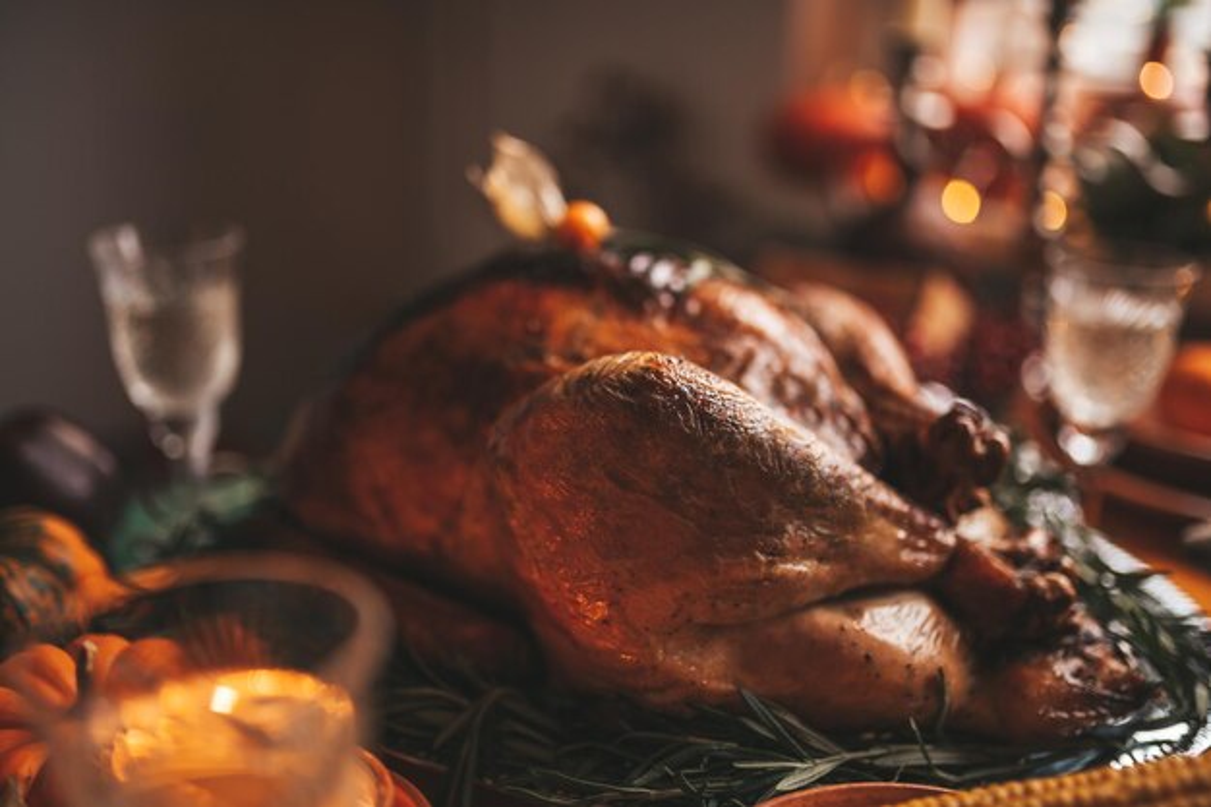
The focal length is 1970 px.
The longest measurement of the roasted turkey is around 0.369 meters.
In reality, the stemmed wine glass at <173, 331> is 0.071 meters wide.
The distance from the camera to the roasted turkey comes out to 0.808 meters.
